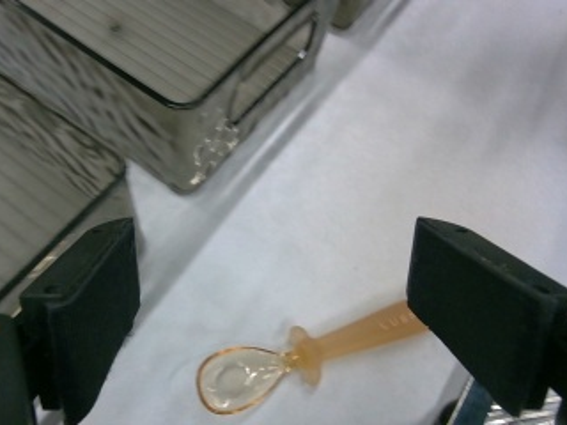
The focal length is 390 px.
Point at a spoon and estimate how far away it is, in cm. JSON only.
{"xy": [241, 374], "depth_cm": 18.3}
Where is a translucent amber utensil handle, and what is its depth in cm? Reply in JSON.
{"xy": [392, 323], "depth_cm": 18.6}
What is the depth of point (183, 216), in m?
0.22
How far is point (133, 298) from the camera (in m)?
0.10
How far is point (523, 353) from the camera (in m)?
0.07
